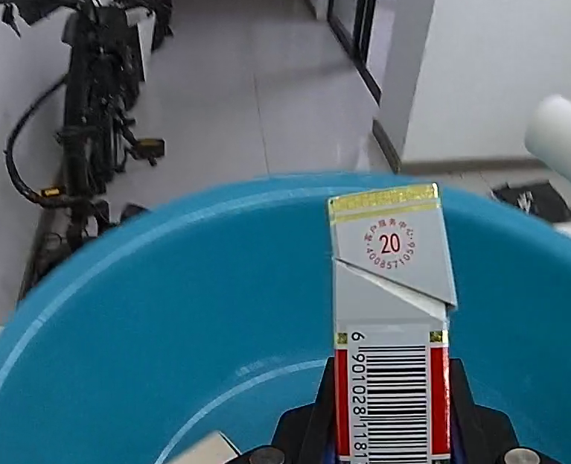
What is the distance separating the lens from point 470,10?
1151 millimetres

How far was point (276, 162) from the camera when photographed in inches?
65.09

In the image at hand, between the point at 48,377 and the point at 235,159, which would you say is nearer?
the point at 48,377

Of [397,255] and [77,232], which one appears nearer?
[397,255]

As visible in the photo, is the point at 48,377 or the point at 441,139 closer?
the point at 48,377

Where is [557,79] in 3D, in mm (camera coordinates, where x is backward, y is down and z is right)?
(-1329, -558, 922)

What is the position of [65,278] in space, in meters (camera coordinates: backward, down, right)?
(-0.199, 0.020, -0.106)

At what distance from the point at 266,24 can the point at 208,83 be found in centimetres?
88.8

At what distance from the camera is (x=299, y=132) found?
1.800 meters

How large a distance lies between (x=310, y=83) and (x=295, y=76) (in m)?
0.108

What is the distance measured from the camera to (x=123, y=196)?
152.3 centimetres

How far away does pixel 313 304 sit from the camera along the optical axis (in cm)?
23.0

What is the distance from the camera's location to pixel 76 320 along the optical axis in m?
0.190

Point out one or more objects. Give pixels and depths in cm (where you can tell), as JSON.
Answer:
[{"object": "carton", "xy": [394, 384], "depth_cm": 7.9}, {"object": "small box", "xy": [198, 462], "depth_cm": 21.4}, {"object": "blue basin", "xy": [112, 317]}]

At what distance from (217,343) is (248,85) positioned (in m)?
2.016

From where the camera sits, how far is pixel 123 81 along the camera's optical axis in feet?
4.310

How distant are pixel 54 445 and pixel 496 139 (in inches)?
65.27

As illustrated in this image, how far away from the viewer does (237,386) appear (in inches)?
9.07
